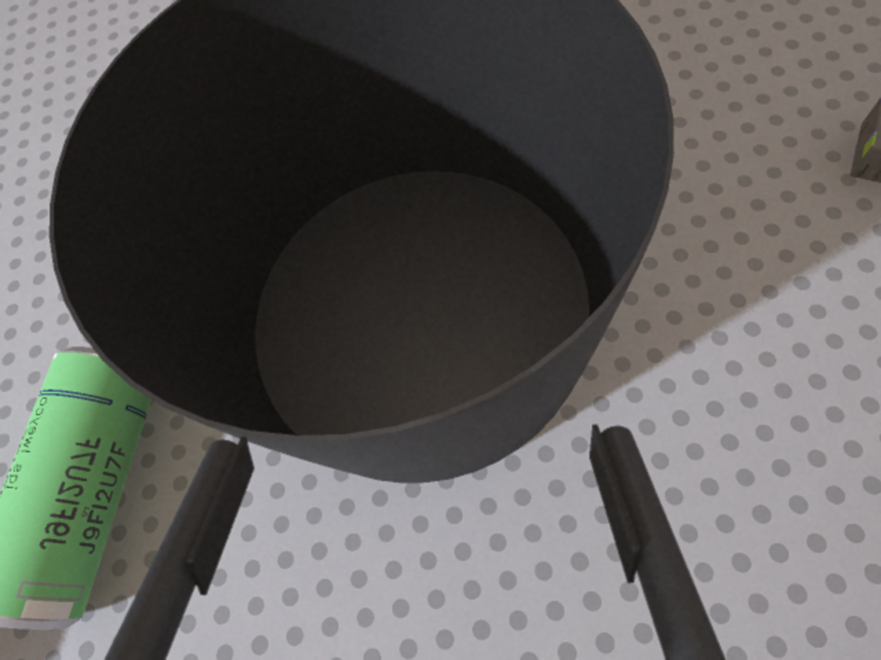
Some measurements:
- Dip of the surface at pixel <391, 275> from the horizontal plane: 0°
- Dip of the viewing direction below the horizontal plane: 66°
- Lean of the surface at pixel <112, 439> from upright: 21°
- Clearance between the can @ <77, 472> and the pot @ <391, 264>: 1.9in
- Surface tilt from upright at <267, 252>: 6°
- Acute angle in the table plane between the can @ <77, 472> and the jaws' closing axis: 81°
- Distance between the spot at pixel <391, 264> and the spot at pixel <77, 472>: 7.8in
